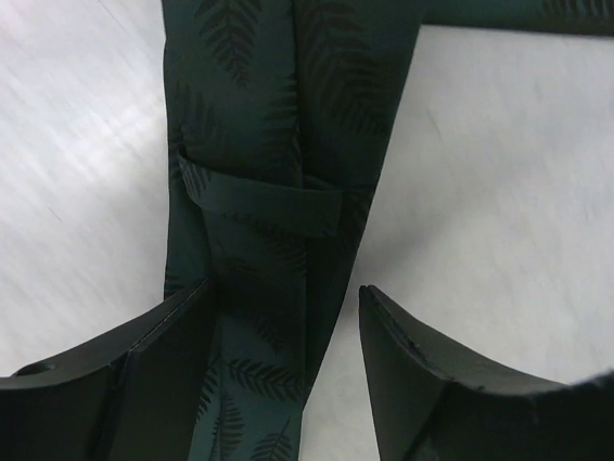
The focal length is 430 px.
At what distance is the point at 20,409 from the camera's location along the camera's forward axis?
4.8 cm

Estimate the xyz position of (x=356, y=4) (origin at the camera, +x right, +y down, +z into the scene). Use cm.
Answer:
(1.3, -5.8, 11.1)

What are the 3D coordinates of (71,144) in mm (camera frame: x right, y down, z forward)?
(-73, -26, 130)

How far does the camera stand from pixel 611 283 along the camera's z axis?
17.3cm

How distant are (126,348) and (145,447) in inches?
0.83

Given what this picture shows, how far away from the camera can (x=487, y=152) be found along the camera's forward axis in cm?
14.7

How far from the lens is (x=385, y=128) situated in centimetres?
12.5

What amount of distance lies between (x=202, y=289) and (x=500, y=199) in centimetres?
10.8

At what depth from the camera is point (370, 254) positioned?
15.5 cm

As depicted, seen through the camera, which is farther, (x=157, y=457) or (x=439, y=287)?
(x=439, y=287)

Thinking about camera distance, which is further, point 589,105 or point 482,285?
point 482,285

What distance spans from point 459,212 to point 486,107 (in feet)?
0.118

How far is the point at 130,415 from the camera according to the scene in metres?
0.078

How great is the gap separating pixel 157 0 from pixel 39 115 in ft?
0.161

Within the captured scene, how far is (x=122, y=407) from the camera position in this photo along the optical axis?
7.4 cm

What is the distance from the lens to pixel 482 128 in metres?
0.144

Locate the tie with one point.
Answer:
(259, 141)

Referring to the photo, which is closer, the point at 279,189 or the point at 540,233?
the point at 279,189
